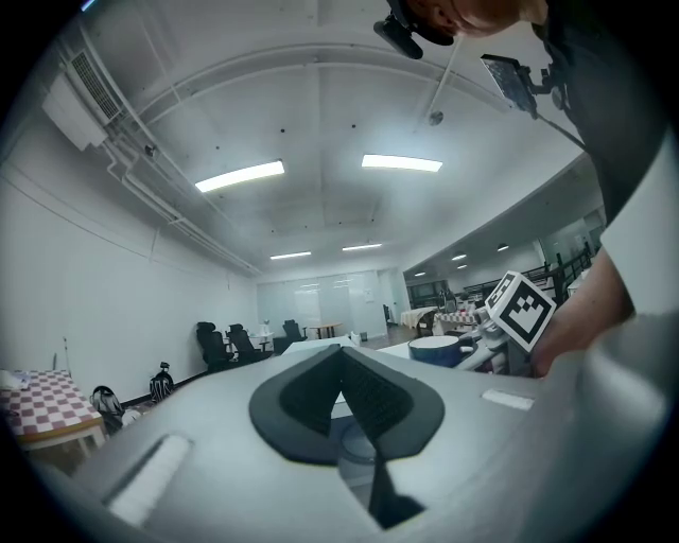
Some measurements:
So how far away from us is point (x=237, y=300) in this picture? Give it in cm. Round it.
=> 429 cm
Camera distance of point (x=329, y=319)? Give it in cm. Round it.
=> 536 cm
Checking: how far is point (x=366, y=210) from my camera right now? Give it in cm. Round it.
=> 449 cm
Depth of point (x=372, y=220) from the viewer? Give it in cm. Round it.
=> 508 cm
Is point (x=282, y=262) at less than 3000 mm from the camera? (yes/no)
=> no
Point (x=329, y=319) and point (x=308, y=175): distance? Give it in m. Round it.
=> 4.39 m
